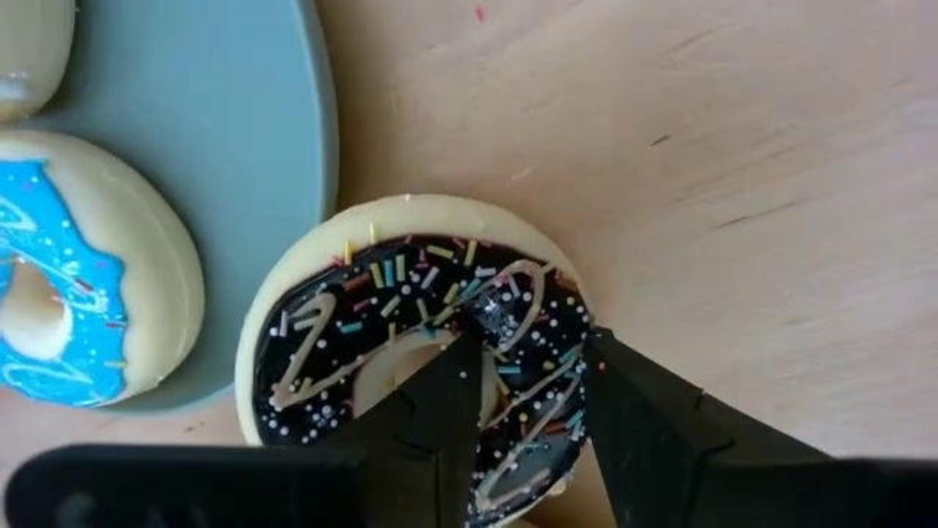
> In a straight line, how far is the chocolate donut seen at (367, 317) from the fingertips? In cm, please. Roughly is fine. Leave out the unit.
4
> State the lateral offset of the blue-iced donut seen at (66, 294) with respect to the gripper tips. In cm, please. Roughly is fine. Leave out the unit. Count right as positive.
-11
